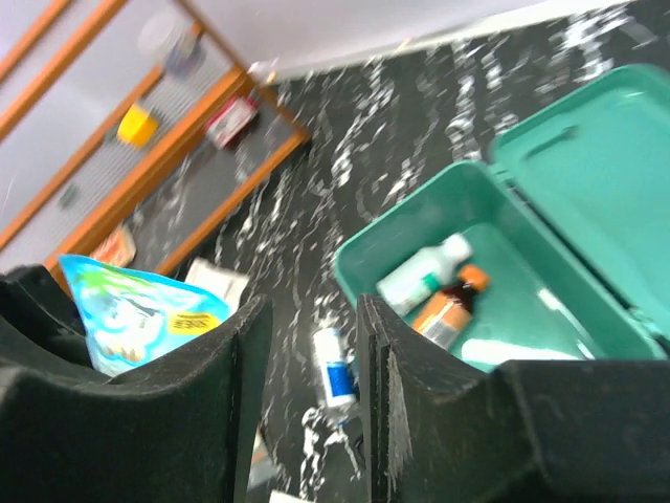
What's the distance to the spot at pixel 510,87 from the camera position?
48.8 centimeters.

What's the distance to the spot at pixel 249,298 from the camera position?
55.5 centimeters.

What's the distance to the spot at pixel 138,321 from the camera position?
21.5 centimeters.

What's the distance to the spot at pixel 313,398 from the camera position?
47.3 centimeters.

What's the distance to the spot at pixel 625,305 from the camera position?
29.1 centimeters.

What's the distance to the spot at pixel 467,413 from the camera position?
4.5 centimeters.

